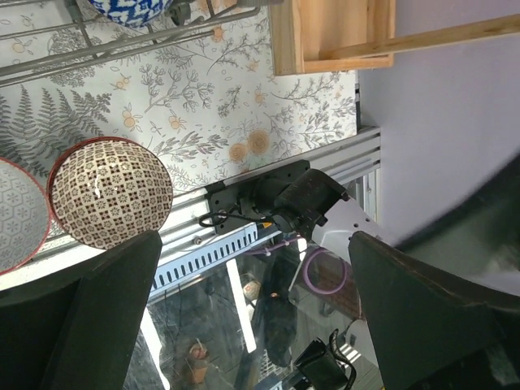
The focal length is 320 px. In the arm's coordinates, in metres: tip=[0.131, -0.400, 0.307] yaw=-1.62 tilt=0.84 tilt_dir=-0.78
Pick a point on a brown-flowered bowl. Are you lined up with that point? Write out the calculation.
Brown-flowered bowl: pixel (110, 190)
Going straight down, the gripper lands at: (126, 166)
Offset right in the image: about -0.018 m
Offset up in the image: about -0.022 m
Image right, in the arm's axes = (cos(yaw), sin(yaw)) = (cos(-1.62), sin(-1.62)) = (-0.049, -0.999)
Image up, in the arm's axes = (-sin(yaw), cos(yaw)) = (0.999, -0.049)
Move = offset right * image right + offset up * image up = -0.018 * (-0.049, -0.999) + (-0.022) * (0.999, -0.049) = (-0.021, 0.019) m
Target = tip + move = (0.131, -0.400) + (-0.021, 0.019) = (0.110, -0.381) m
Distance to move = sqrt((-0.021)^2 + 0.019^2) = 0.028 m
Lined up (within 0.02 m)? 0.028 >= 0.02, so no
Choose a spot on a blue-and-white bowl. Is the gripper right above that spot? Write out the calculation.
Blue-and-white bowl: pixel (128, 14)
Going straight down, the gripper lands at: (126, 166)
Offset right in the image: about 0.013 m
Offset up in the image: about 0.140 m
Image right, in the arm's axes = (cos(yaw), sin(yaw)) = (cos(-1.62), sin(-1.62)) = (-0.049, -0.999)
Image up, in the arm's axes = (-sin(yaw), cos(yaw)) = (0.999, -0.049)
Move = offset right * image right + offset up * image up = 0.013 * (-0.049, -0.999) + 0.140 * (0.999, -0.049) = (0.139, -0.020) m
Target = tip + move = (0.131, -0.400) + (0.139, -0.020) = (0.270, -0.420) m
Distance to move = sqrt(0.139^2 + (-0.020)^2) = 0.140 m
Lined up (within 0.02 m)? 0.140 >= 0.02, so no
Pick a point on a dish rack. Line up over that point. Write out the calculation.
Dish rack: pixel (188, 32)
Going straight down, the gripper lands at: (126, 166)
Offset right in the image: about 0.116 m
Offset up in the image: about 0.152 m
Image right, in the arm's axes = (cos(yaw), sin(yaw)) = (cos(-1.62), sin(-1.62)) = (-0.049, -0.999)
Image up, in the arm's axes = (-sin(yaw), cos(yaw)) = (0.999, -0.049)
Move = offset right * image right + offset up * image up = 0.116 * (-0.049, -0.999) + 0.152 * (0.999, -0.049) = (0.146, -0.123) m
Target = tip + move = (0.131, -0.400) + (0.146, -0.123) = (0.277, -0.523) m
Distance to move = sqrt(0.146^2 + (-0.123)^2) = 0.191 m
Lined up to begin with (within 0.02 m)? 0.191 >= 0.02, so no
